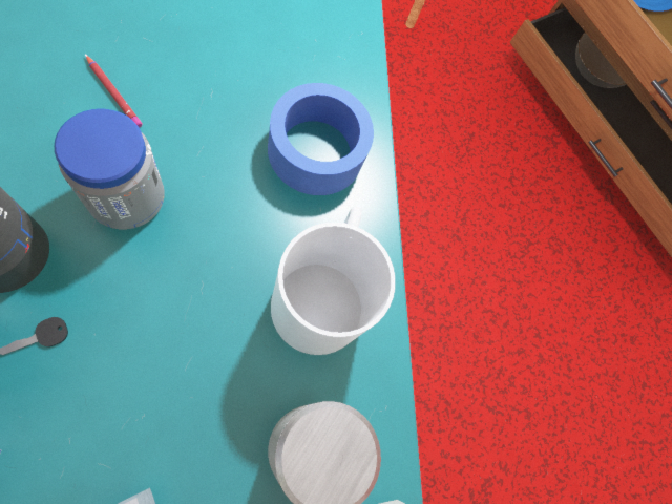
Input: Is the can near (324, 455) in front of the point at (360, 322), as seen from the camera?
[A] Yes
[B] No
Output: [A]
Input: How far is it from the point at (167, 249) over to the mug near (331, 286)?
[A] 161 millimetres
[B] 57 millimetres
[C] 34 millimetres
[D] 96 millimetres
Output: [A]
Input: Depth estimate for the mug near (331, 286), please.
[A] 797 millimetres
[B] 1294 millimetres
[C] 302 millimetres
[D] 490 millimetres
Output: [D]
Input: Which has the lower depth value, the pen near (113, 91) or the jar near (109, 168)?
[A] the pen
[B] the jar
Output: [B]
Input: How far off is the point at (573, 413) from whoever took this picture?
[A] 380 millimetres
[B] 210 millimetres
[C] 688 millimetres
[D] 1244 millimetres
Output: [D]
